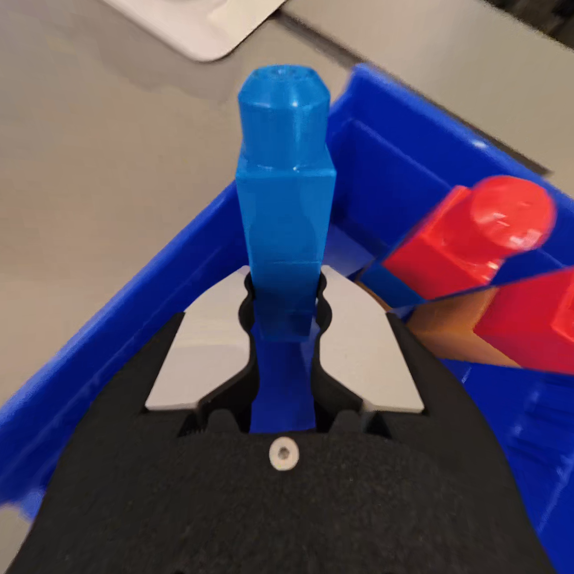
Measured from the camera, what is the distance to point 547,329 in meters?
0.09

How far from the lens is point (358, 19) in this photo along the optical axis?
0.892 ft

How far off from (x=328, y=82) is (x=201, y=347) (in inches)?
11.92

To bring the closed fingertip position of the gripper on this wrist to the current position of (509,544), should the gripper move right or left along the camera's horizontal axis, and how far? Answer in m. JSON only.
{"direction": "right", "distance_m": 0.039}

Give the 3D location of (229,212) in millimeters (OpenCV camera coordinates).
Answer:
(-29, -37, 121)

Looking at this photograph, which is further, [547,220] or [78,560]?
[547,220]

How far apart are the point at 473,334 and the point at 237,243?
139 millimetres

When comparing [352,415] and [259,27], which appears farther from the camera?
[259,27]

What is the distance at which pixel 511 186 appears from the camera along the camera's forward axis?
78 millimetres

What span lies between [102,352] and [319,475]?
0.365 ft

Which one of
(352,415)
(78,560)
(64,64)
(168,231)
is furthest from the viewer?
(64,64)

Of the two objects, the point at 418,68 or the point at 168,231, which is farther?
the point at 418,68

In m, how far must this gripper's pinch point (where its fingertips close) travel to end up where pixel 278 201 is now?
0.07

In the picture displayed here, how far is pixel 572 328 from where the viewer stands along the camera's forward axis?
88 millimetres

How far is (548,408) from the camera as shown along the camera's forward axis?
135mm

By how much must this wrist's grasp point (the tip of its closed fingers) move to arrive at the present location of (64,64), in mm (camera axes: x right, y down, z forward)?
(-230, -221, 106)

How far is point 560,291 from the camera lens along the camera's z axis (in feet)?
0.31

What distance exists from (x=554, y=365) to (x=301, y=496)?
0.420 ft

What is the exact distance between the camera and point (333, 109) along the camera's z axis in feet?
0.44

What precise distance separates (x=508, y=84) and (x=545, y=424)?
1.094 feet

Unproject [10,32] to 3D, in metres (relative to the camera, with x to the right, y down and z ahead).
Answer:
(-0.293, -0.270, 0.255)

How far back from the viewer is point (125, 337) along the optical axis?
0.12 meters

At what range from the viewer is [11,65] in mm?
247

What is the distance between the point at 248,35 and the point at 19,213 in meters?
0.29

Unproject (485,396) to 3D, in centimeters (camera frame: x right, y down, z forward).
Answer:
(13.9, 7.7, 16.9)

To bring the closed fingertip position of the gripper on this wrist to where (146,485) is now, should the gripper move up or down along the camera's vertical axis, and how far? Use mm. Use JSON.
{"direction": "down", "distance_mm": 46}

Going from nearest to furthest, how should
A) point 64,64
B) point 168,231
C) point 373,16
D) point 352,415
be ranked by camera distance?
1. point 352,415
2. point 168,231
3. point 64,64
4. point 373,16
